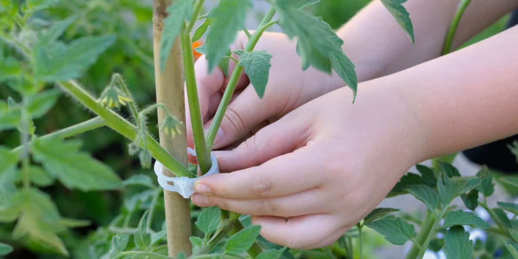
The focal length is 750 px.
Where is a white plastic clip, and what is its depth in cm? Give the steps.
Pixel: (183, 181)
Opposite edges: (159, 184), (218, 168)
Size in pixels = √((218 - 159)² + (184 - 168)²) = 61 px
Physical size ≈ 4.3 cm
Depth = focal length × physical size / size in pixels = 750 × 4.3 / 61 = 52.9 cm
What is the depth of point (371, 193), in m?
0.558
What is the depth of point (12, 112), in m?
0.420
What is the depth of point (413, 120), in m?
0.566
